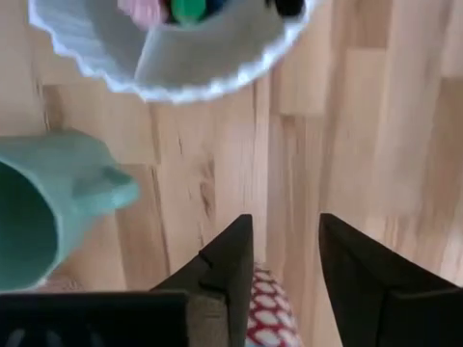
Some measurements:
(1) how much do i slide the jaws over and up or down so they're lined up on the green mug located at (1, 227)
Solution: 0.191 m to the left, 0.054 m down
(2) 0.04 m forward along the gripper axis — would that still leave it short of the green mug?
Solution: yes
